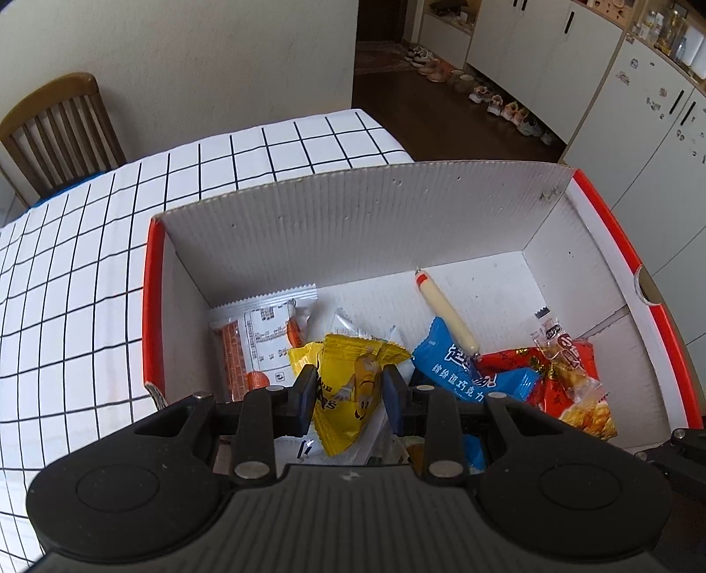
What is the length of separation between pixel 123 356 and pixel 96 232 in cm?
14.7

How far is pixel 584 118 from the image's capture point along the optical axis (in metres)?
1.142

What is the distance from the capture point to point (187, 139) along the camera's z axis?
89.2cm

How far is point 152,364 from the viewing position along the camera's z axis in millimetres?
108

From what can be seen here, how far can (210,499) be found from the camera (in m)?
0.049

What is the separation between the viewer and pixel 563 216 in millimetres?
205

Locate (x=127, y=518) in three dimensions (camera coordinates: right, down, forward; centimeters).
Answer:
(-4.0, 4.0, 3.8)

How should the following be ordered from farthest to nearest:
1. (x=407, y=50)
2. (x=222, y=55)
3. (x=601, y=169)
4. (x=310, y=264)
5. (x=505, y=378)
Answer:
(x=407, y=50) > (x=601, y=169) > (x=222, y=55) > (x=310, y=264) > (x=505, y=378)

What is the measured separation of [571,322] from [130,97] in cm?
109.7

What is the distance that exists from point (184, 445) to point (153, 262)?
9.6 cm

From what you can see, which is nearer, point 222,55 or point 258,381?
point 258,381

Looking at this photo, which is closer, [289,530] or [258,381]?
[289,530]

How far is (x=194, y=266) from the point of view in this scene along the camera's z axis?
176mm

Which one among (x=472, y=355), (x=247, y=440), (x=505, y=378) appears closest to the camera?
(x=247, y=440)

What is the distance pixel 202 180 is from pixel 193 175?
0.050 feet

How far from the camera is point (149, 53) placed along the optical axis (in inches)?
23.08

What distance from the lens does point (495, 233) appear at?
23.3cm

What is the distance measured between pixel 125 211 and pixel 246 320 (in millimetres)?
209

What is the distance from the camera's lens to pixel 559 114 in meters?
1.273

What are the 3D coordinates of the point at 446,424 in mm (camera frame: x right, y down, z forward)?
(25, 34, 78)

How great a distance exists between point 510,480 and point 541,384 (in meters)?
0.129

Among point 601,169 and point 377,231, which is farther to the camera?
point 601,169

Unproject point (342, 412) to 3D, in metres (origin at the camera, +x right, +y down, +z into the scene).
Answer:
(-0.003, 0.052, 0.139)
